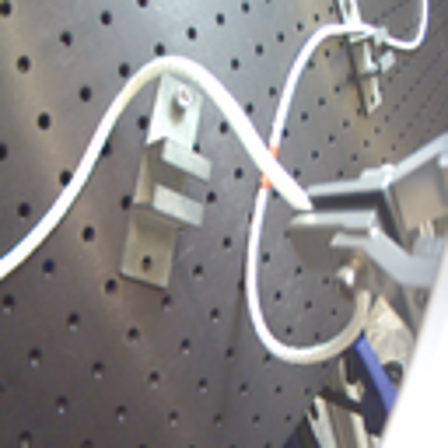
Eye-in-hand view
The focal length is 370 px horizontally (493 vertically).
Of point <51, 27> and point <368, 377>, point <368, 377> is higher.
